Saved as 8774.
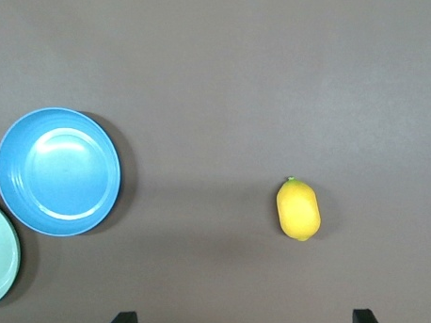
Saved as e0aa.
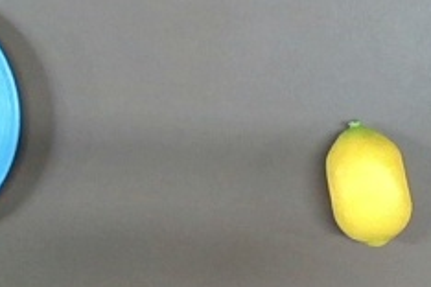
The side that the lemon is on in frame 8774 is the right.
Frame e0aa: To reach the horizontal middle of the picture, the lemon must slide left.
